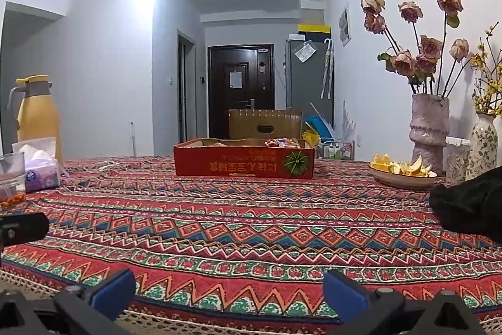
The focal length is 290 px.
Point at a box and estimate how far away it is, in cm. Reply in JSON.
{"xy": [241, 157], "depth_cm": 62.4}
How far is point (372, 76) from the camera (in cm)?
151.3
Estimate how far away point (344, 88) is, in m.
2.364
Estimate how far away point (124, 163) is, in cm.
86.2
